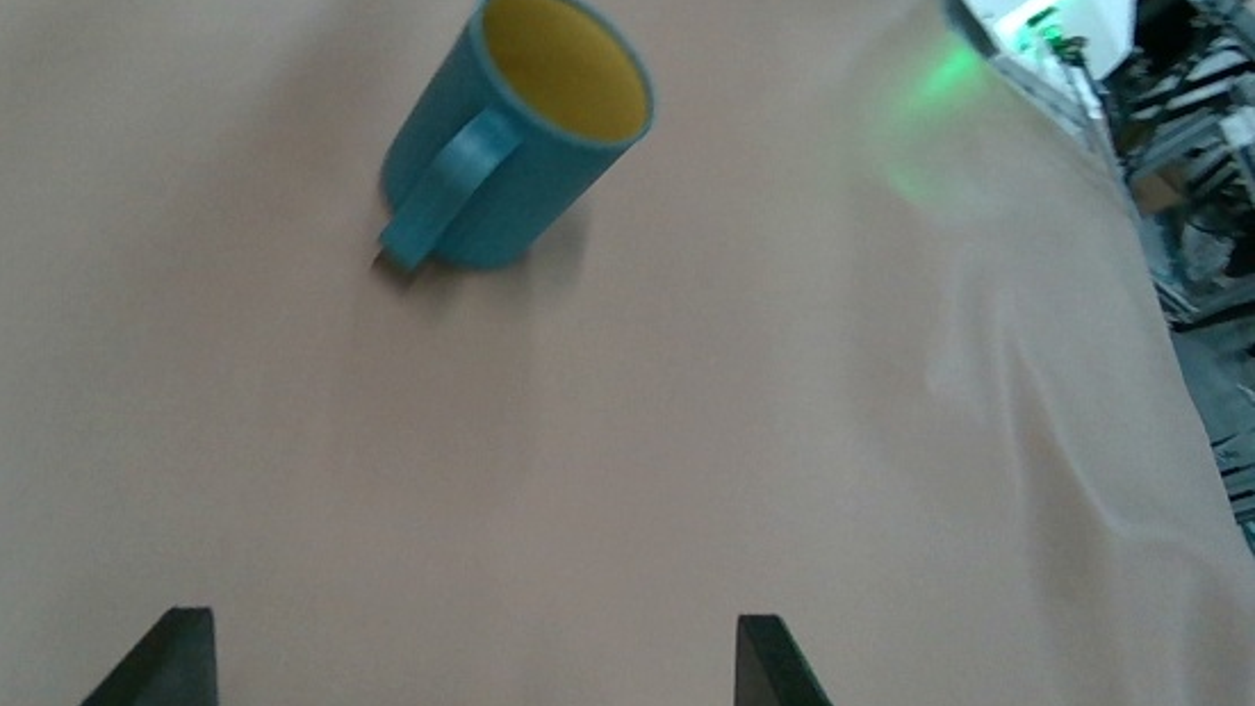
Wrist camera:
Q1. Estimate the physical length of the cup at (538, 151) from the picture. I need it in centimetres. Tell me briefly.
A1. Judging from the image, the cup at (538, 151) is about 12.8 centimeters long.

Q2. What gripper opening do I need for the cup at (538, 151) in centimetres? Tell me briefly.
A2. The physical width of the cup at (538, 151) comes out to 7.2 centimeters.

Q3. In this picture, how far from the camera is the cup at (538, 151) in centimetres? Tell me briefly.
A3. The z-distance from the camera to the cup at (538, 151) is 31.6 centimeters.

